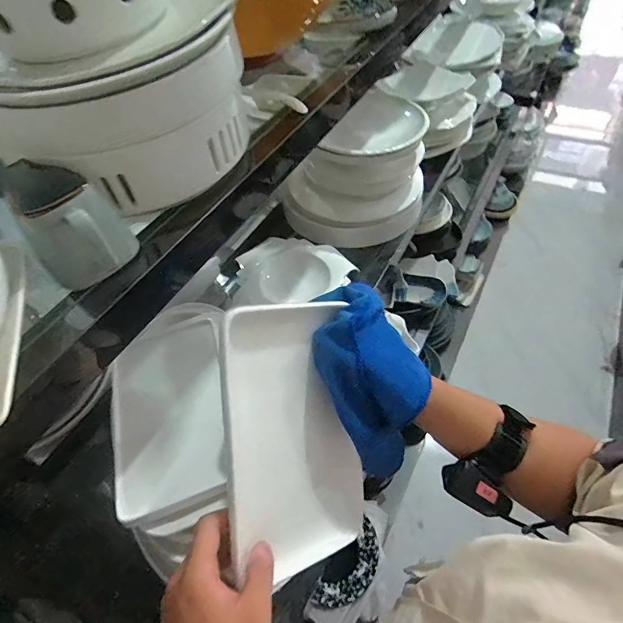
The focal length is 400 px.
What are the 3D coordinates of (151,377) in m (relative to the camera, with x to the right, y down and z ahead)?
(-0.233, 0.096, 0.577)

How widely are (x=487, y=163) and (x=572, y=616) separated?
2160mm

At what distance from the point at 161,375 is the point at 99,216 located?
297 millimetres

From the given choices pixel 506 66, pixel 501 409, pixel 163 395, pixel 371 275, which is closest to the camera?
pixel 501 409

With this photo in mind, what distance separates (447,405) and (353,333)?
0.410 feet

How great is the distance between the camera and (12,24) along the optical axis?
0.316 metres

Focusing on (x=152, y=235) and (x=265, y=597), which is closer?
(x=265, y=597)

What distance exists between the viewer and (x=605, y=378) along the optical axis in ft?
5.681

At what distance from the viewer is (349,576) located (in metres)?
1.114

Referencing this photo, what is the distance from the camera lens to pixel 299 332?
1.224ft

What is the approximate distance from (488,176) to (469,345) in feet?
2.923

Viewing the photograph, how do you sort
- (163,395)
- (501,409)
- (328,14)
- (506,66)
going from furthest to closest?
(506,66)
(328,14)
(163,395)
(501,409)

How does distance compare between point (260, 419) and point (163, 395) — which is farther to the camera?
point (163, 395)

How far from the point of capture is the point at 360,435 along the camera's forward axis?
0.397 metres

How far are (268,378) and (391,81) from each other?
1.017 metres

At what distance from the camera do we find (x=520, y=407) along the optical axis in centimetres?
198.9

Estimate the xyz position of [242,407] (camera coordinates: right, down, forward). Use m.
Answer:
(-0.059, 0.081, 0.337)

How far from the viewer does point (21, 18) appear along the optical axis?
1.032ft

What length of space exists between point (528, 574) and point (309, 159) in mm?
768

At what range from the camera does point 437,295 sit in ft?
3.751

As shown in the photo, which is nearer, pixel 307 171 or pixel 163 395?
pixel 163 395

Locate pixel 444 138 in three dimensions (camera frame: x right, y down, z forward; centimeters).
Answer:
(35.3, -46.0, 105.7)

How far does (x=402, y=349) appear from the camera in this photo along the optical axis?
16.14 inches
